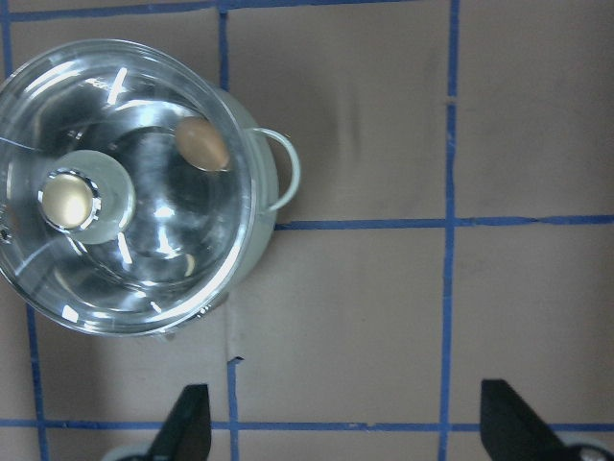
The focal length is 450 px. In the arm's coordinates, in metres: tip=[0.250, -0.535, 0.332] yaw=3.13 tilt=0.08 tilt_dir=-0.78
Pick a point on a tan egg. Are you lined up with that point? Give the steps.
Tan egg: at (199, 141)
Going straight down, the gripper lands at: (338, 265)
Gap right in the image ≈ -0.127 m
Gap up in the image ≈ 0.129 m
Image right, in the arm's axes = (cos(yaw), sin(yaw)) = (cos(3.13), sin(3.13)) = (-1.000, 0.012)
Image up, in the arm's axes = (-sin(yaw), cos(yaw)) = (-0.012, -1.000)
Move = gap right · image right + gap up · image up = -0.127 · (-1.000, 0.012) + 0.129 · (-0.012, -1.000) = (0.125, -0.131) m
New position = tip + move = (0.250, -0.535) + (0.125, -0.131) = (0.375, -0.666) m
Distance to move = √(0.125² + (-0.131)²) = 0.181 m
Lined up (within 0.02 m)? 0.181 ≥ 0.02, so no
